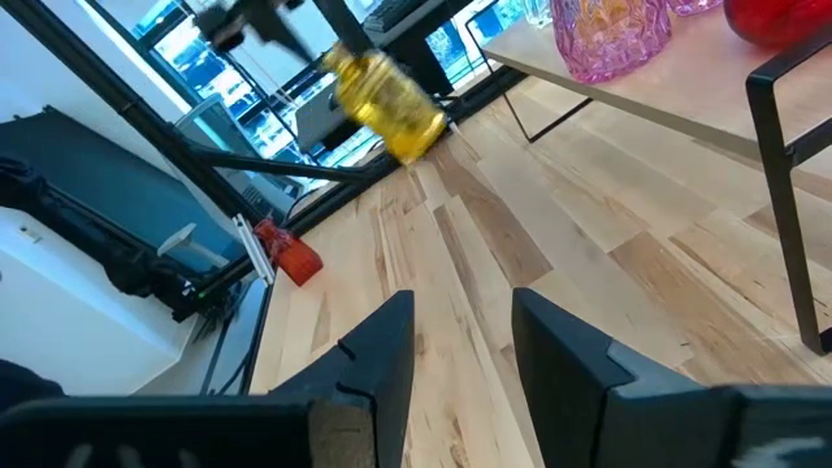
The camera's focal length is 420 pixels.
I need to move sideways to line up with the red vase at (772, 24), and the move is 15.2 cm right.
The gripper is lined up with the pink vase at (611, 31) once it moves 10.7 cm right and 8.3 cm up.
Ignoring sideways offset, the red vase at (772, 24) is ahead of the fingertips along the tool axis by 12.3 cm.
The approach-axis offset between the TCP and the pink vase at (611, 31) is 19.8 cm.
From the hand camera's perspective, the red vase at (772, 24) is offset from the gripper centerline by 7.9 cm up.
